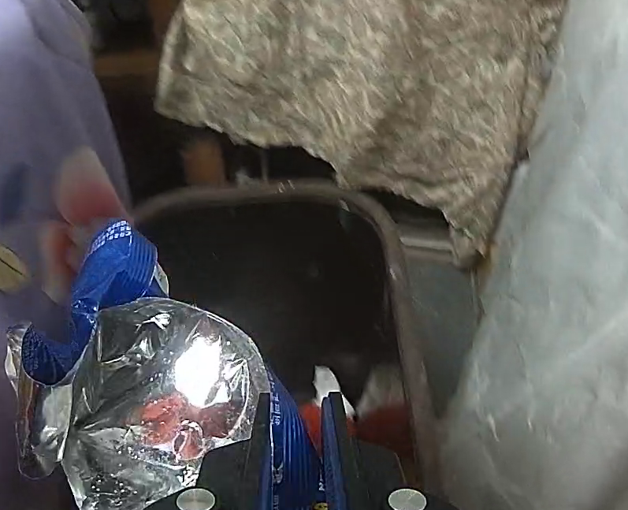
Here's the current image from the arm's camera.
Operator: Which one is closer to the lens, the point at [398, 154] or the point at [20, 482], in this image? Use a full sentence.
Robot: Checking the point at [398, 154] against the point at [20, 482], the one with less depth is the point at [20, 482].
Operator: What is the depth value of the point at [417, 199]? Use a full sentence.
Robot: From the viewpoint of this photo, the point at [417, 199] is 84.2cm away.
Operator: Locate a dark brown trash bin and estimate the distance from the camera (cm). It may not be in the frame, in which case answer N/A.
Robot: [395, 289], 29.4cm
